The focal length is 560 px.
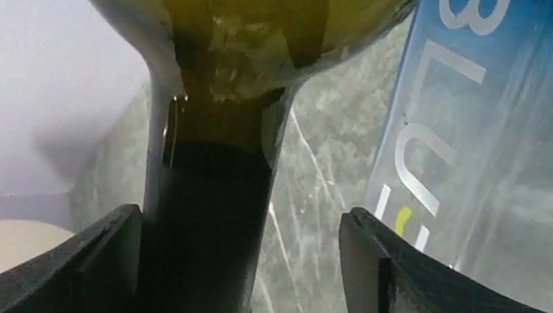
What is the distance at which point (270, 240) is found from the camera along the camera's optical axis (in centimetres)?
36.8

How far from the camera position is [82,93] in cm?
52.3

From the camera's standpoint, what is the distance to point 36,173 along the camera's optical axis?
71.7 centimetres

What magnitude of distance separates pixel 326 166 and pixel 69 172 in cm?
51.8

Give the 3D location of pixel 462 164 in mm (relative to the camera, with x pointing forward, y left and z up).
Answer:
(148, -49, -2)

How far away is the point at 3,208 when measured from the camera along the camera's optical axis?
773 mm

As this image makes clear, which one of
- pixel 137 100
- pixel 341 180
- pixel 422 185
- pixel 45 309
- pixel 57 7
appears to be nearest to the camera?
pixel 45 309

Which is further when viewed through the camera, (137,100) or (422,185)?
(137,100)

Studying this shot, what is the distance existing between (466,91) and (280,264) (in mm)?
236

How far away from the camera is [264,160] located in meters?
0.111

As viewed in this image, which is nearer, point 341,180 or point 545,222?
point 545,222

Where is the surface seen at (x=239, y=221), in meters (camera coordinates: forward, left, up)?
(0.114, 0.008, -0.013)

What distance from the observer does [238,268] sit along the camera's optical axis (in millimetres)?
120

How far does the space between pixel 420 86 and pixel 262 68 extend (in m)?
0.083

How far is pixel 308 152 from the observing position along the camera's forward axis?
32.7 centimetres

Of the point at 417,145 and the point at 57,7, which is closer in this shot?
the point at 417,145

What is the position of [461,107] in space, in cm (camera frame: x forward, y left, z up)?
(14.8, -4.9, 1.3)

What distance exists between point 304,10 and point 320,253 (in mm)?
253

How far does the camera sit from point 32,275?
0.094 metres

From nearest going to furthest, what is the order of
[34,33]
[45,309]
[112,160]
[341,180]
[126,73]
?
[45,309] < [341,180] < [34,33] < [126,73] < [112,160]

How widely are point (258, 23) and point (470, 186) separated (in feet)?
0.282

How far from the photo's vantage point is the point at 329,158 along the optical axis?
12.30 inches

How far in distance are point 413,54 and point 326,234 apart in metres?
0.171
